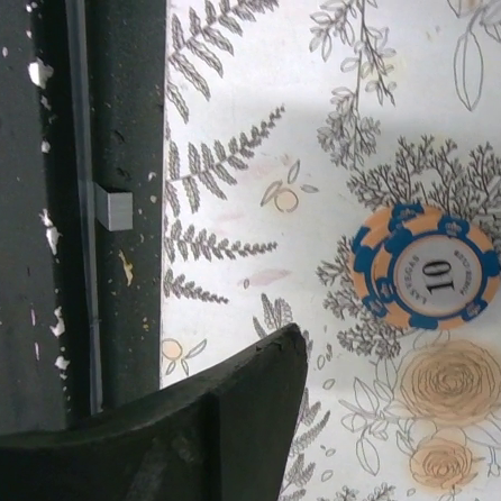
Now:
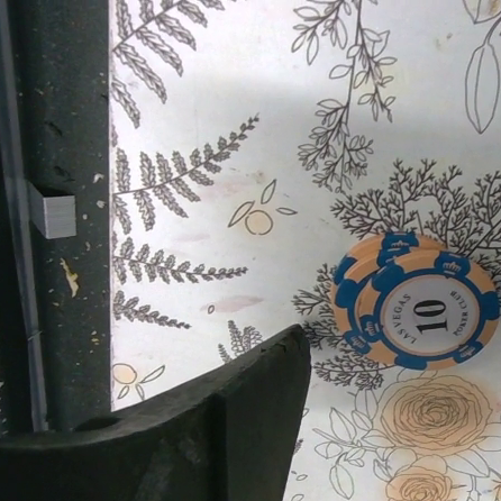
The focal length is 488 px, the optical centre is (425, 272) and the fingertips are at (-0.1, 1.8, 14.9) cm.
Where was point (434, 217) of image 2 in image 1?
[436, 187]
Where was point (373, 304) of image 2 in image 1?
[386, 267]
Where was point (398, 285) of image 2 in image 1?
[407, 247]
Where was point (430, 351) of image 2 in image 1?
[440, 311]
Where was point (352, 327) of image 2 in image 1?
[369, 291]
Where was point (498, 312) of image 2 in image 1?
[499, 272]
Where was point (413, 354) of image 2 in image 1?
[425, 314]
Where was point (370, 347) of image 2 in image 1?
[386, 310]
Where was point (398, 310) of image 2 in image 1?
[408, 271]
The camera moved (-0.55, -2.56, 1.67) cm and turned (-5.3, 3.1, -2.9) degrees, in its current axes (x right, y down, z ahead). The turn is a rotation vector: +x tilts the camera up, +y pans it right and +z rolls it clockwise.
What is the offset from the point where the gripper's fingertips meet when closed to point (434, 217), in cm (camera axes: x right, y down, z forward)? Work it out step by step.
Same point in image 1: (436, 187)
Lens distortion: small
Without the rotation = (436, 187) rotated by (5.3, -3.1, 2.9) degrees = (415, 140)
Disparity in y = 140 - 217 = -77 px
Pixels from centre = 140 - 272 = -132 px
Depth = (focal length * move down - pixels from centre * move ahead) / disparity = (488 * (-2.56) - (-132) * 1.67) / (-77) = (-1249.28 - (-220.44)) / (-77) = -1028.84 / (-77) = 13.4 cm
Right of the camera = (x - centre x) * depth / focal length = (434 - 425) * 13.4 / 488 = 0.2 cm
Down from the camera = (y - centre y) * depth / focal length = (217 - 272) * 13.4 / 488 = -1.5 cm
Offset = (right, down, depth) - fingertips = (0.2, -1.5, 13.4) - (-0.1, 1.8, 14.9) = (0.3, -3.3, -1.5) cm
Would closing now pinch that exact spot? no
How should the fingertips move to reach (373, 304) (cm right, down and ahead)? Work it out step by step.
Same point in image 1: (386, 267)
Lens distortion: small
Without the rotation = (386, 267) rotated by (5.3, -3.1, 2.9) degrees = (360, 219)
Disparity in y = 219 - 304 = -85 px
Pixels from centre = 219 - 272 = -53 px
Depth = (focal length * move down - pixels from centre * move ahead) / disparity = (488 * (-2.56) - (-53) * 1.67) / (-85) = (-1249.28 - (-88.51)) / (-85) = -1160.77 / (-85) = 13.7 cm
Right of the camera = (x - centre x) * depth / focal length = (373 - 425) * 13.7 / 488 = -1.5 cm
Down from the camera = (y - centre y) * depth / focal length = (304 - 272) * 13.7 / 488 = 0.9 cm
Offset = (right, down, depth) - fingertips = (-1.5, 0.9, 13.7) - (-0.1, 1.8, 14.9) = (-1.4, -0.9, -1.2) cm
Would closing now pinch that exact spot? maybe
